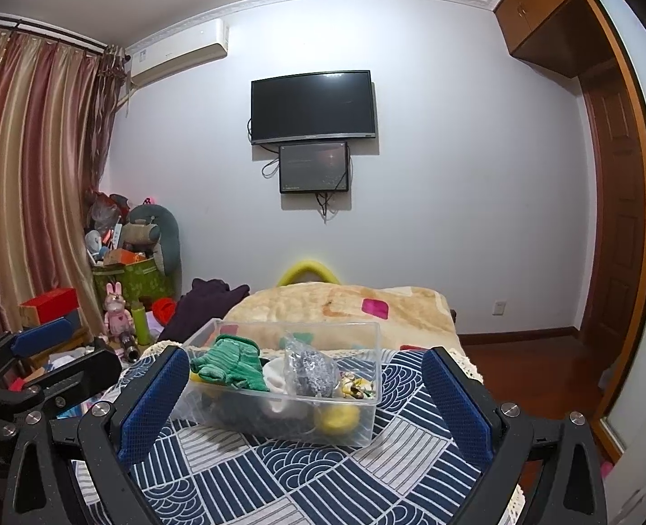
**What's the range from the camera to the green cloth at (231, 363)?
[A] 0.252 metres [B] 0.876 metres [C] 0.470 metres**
[A]

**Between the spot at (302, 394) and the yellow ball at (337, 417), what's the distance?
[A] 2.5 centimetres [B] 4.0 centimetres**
[B]

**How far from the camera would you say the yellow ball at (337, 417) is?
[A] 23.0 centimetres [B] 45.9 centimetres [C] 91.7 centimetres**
[A]

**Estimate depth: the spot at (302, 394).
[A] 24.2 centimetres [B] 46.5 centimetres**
[A]

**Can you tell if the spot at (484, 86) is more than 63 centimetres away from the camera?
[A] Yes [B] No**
[A]

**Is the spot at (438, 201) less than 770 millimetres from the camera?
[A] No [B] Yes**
[A]

